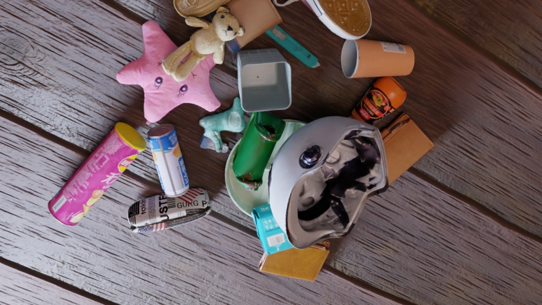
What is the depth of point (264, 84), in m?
1.033
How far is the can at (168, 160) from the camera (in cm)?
113.6
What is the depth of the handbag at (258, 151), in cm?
109.2
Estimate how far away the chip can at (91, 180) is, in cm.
111.5
